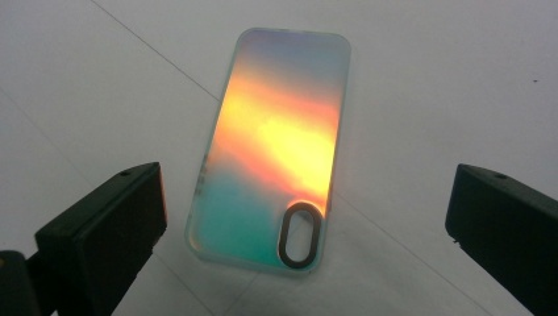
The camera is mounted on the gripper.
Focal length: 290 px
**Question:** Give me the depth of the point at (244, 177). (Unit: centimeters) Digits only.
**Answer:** 16.9

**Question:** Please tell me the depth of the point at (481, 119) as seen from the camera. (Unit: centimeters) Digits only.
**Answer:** 17.0

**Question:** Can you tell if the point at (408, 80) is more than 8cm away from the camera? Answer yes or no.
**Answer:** Yes.

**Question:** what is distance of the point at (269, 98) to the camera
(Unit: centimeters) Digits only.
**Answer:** 18.3

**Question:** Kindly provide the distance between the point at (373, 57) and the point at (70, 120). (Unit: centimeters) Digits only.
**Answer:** 20.7

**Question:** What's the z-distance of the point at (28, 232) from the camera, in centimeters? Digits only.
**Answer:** 17.0

